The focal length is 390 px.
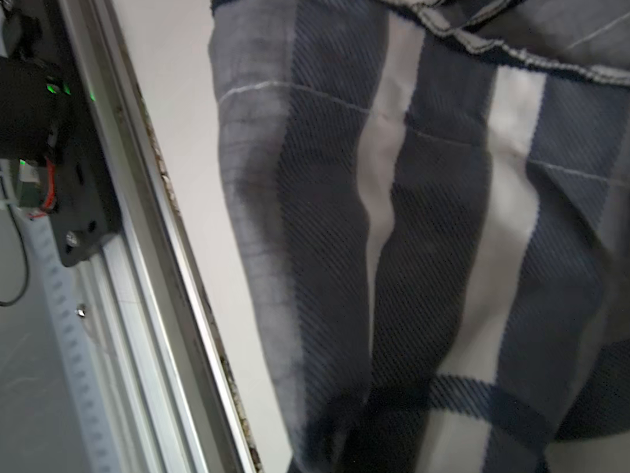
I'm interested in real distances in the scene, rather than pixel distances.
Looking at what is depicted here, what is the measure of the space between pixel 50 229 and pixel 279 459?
0.781ft

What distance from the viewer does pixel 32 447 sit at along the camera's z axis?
0.353 meters

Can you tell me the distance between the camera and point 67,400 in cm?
31.0

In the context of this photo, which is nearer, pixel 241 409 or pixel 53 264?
pixel 241 409

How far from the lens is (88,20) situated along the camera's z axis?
0.838 ft

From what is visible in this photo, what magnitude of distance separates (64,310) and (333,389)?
0.293m

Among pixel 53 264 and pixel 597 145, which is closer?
pixel 597 145

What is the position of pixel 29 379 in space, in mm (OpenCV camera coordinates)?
(-246, 114, 346)

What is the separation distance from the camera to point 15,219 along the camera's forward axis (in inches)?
13.23

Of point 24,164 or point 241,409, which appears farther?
point 24,164

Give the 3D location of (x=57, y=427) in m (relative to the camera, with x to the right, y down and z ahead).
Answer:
(-0.207, 0.143, 0.323)

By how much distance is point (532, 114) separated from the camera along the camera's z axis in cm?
11.1

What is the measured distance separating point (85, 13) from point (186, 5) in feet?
0.327

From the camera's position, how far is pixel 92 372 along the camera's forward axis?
11.26 inches

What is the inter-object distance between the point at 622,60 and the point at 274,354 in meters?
0.119

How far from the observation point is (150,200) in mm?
240

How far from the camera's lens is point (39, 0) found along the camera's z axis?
0.259 meters

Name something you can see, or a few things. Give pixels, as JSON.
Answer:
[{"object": "pillowcase", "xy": [429, 166]}]
